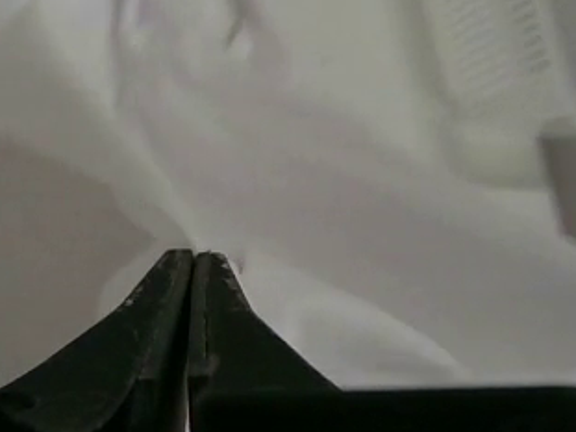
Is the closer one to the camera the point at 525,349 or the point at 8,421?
the point at 8,421

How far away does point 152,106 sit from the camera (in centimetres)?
36.4

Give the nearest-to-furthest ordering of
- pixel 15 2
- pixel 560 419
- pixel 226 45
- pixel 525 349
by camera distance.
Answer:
pixel 560 419
pixel 525 349
pixel 15 2
pixel 226 45

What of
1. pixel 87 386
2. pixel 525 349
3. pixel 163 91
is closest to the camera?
pixel 87 386

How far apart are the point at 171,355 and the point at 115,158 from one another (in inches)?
10.50

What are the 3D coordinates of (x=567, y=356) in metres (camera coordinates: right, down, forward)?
(0.105, 0.053, 0.286)

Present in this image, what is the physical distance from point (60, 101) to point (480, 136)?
0.437 m

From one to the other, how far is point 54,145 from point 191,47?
0.111 m

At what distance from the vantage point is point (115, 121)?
0.352 meters

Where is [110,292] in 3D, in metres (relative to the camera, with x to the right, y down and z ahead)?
(-0.085, 0.036, 0.339)

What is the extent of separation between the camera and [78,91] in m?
0.346

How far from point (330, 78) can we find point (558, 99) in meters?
0.181

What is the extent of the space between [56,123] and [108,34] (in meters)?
0.062

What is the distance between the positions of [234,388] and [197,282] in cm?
4.5

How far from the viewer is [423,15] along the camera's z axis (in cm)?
64.4

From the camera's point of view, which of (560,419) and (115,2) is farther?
(115,2)

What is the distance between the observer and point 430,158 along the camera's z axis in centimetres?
59.4

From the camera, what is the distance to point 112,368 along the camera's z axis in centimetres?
8.5

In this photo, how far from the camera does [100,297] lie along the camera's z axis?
0.334 metres

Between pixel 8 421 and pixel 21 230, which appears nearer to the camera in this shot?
pixel 8 421

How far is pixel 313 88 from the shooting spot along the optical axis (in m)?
0.499

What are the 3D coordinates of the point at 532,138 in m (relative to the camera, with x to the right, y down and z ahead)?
(0.246, -0.080, 0.757)

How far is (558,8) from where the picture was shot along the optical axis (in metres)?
0.792
